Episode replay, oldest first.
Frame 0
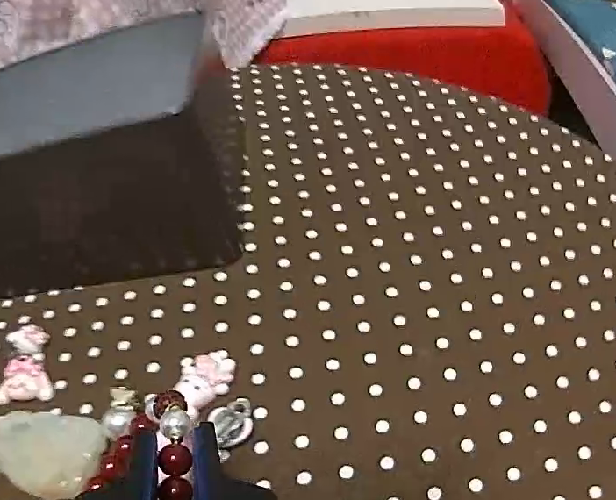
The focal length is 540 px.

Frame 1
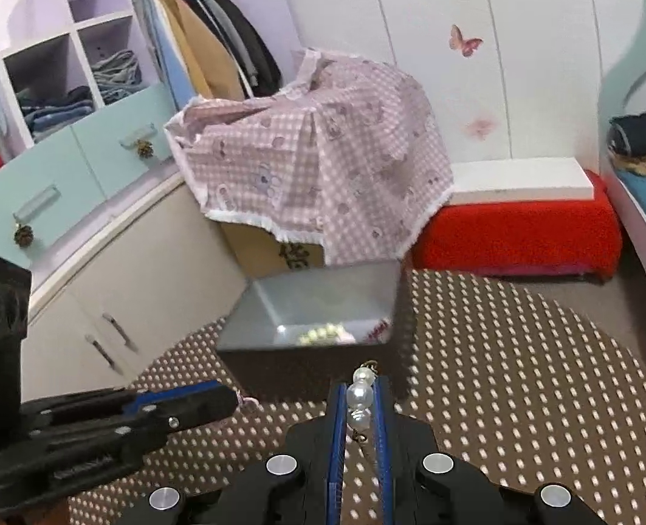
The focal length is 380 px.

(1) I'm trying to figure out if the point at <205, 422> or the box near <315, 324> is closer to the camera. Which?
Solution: the point at <205, 422>
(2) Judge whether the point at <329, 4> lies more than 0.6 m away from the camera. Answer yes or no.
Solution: yes
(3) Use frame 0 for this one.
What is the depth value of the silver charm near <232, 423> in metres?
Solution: approximately 0.153 m
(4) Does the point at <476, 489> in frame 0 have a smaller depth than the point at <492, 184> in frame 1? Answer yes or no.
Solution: yes
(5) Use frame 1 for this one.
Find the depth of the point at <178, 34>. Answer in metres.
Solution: approximately 0.992 m
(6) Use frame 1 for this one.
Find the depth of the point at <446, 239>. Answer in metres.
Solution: approximately 1.278 m
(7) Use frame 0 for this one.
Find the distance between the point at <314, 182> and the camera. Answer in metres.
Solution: approximately 0.233 m
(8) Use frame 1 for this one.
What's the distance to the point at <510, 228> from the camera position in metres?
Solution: approximately 1.159 m
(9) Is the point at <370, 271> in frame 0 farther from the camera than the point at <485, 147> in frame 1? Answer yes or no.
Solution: no
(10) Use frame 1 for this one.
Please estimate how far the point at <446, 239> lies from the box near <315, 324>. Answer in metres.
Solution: approximately 1.020 m
